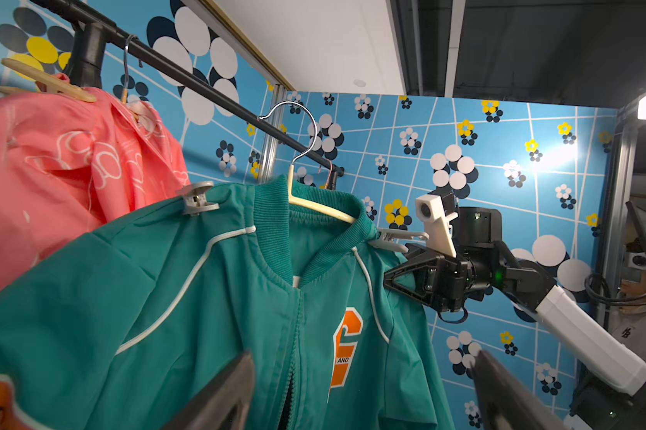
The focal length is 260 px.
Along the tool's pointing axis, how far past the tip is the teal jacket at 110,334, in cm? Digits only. 6.4
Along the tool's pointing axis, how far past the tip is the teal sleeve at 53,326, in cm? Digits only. 6.1
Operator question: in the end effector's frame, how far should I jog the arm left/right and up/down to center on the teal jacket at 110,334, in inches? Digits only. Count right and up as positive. [-6.8, -2.4]
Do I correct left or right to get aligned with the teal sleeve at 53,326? left
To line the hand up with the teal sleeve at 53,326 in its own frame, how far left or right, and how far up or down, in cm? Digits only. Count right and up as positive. [-20.2, -4.9]
